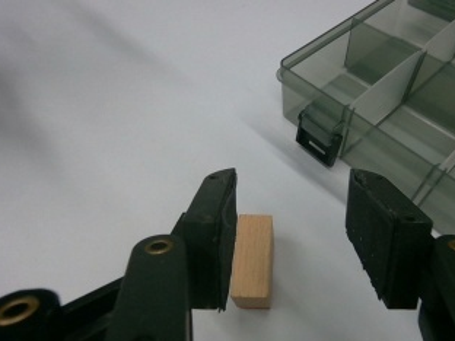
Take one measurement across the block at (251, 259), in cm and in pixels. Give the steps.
Real size ≈ 3.9 cm
Edge pixels: (249, 308), (254, 215)
Size in pixels = √((254 − 249)² + (308 − 215)²) = 93 px
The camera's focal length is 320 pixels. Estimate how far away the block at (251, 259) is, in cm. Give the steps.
Distance from the camera = focal length × real size ÷ size in pixels = 320 × 3.9 ÷ 93 = 13.4 cm
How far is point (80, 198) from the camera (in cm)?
17.8
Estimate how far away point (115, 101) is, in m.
0.221
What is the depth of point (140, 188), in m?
0.180
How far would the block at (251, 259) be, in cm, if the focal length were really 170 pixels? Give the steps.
Distance from the camera = focal length × real size ÷ size in pixels = 170 × 3.9 ÷ 93 = 7.1 cm
